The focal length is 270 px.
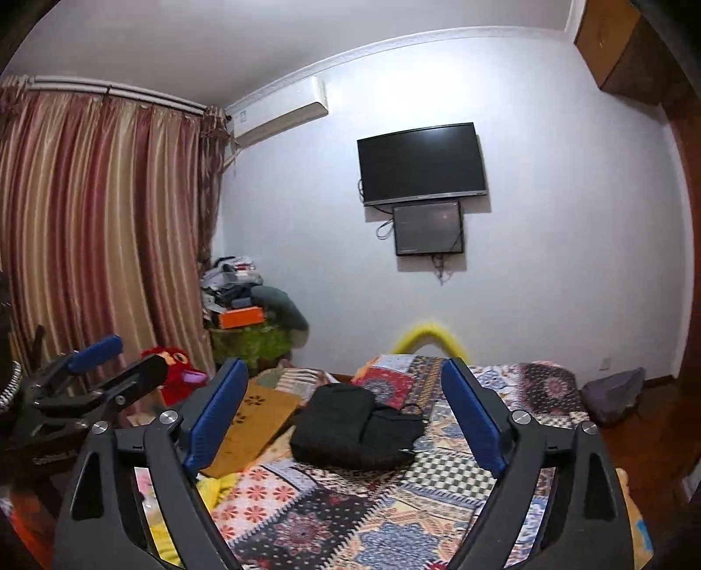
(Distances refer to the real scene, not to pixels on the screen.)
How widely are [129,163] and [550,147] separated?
2645mm

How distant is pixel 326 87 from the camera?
1.56 m

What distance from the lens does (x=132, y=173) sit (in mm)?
1305

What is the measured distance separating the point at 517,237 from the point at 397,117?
1.00 metres

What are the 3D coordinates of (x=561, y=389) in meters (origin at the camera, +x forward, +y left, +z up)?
(0.570, -0.660, -0.297)

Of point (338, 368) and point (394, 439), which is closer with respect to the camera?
point (394, 439)

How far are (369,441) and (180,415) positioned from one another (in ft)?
1.59

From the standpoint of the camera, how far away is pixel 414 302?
1536 millimetres

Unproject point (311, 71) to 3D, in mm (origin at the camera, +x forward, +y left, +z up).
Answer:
(1549, 235, 1669)

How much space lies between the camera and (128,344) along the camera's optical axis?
1279 mm

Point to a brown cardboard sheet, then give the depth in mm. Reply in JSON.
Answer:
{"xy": [252, 425], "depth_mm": 777}

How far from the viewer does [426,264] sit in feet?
4.83

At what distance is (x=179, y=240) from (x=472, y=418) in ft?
6.61

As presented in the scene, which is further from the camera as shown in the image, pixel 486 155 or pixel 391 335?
pixel 391 335

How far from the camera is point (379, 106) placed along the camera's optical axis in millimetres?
1425

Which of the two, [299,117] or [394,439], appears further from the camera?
[299,117]

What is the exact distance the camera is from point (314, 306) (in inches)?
72.36

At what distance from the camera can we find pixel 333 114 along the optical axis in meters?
1.57
